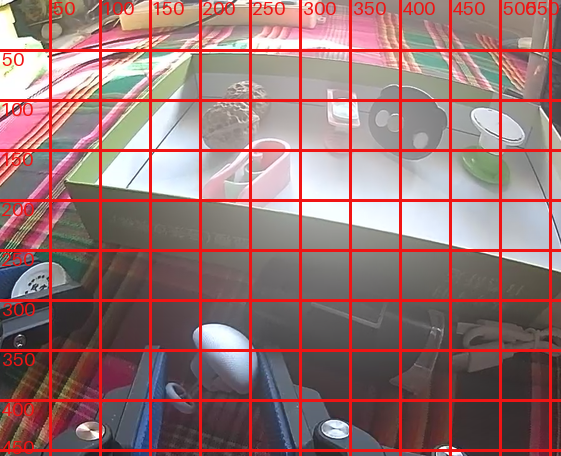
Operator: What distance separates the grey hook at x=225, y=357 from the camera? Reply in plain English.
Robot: 105 millimeters from the camera.
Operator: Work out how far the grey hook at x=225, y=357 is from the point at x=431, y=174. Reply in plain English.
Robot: I get 153 millimeters.
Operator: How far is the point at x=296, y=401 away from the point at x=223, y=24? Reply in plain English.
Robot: Around 429 millimeters.
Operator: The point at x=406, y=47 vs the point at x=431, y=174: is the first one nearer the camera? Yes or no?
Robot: no
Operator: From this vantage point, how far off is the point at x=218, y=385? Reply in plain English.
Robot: I'd estimate 108 millimeters.
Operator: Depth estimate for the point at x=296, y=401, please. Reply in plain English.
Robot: 88 millimeters.
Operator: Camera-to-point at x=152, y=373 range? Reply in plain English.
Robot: 95 millimeters, roughly.
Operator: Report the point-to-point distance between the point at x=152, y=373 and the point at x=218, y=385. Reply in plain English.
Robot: I get 22 millimeters.
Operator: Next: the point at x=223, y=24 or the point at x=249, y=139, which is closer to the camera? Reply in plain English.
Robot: That's the point at x=249, y=139.
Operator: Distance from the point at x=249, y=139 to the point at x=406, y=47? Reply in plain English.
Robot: They're about 264 millimeters apart.
